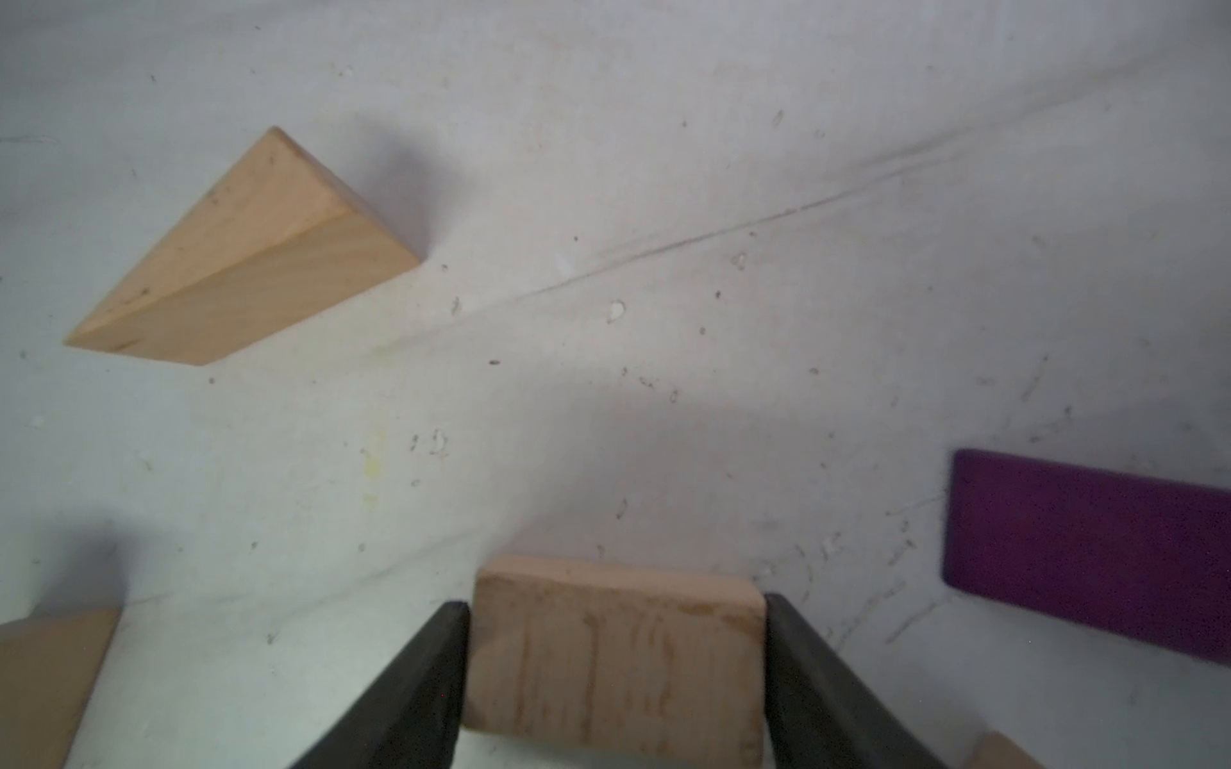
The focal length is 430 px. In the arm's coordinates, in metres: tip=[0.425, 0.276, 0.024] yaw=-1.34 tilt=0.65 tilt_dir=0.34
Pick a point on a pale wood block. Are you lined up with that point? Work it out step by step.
Pale wood block: at (613, 667)
Going straight down, the gripper lands at: (611, 624)
Error right in the image ~ 0.001 m
Error up in the image ~ -0.002 m
Image right, in the arm's axes = (cos(yaw), sin(yaw)) = (cos(-1.34), sin(-1.34)) = (0.229, -0.973)
Image up, in the arm's axes = (-sin(yaw), cos(yaw)) = (0.973, 0.229)
Move = error right * image right + error up * image up = 0.001 * (0.229, -0.973) + (-0.002) * (0.973, 0.229) = (-0.002, -0.001) m
Goal = tip + move = (0.425, 0.276) + (-0.002, -0.001) = (0.423, 0.275) m
Distance to move = sqrt((-0.002)**2 + (-0.001)**2) = 0.002 m
Lined up (within 0.02 m)? 0.002 < 0.02, so yes
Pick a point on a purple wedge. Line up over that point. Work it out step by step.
Purple wedge: at (1092, 553)
Going straight down, the gripper lands at: (611, 624)
Error right in the image ~ 0.096 m
Error up in the image ~ 0.018 m
Image right, in the arm's axes = (cos(yaw), sin(yaw)) = (cos(-1.34), sin(-1.34)) = (0.229, -0.973)
Image up, in the arm's axes = (-sin(yaw), cos(yaw)) = (0.973, 0.229)
Move = error right * image right + error up * image up = 0.096 * (0.229, -0.973) + 0.018 * (0.973, 0.229) = (0.039, -0.089) m
Goal = tip + move = (0.425, 0.276) + (0.039, -0.089) = (0.464, 0.187) m
Distance to move = sqrt(0.039**2 + (-0.089)**2) = 0.097 m
Lined up to begin with (within 0.02 m)? 0.097 >= 0.02, so no
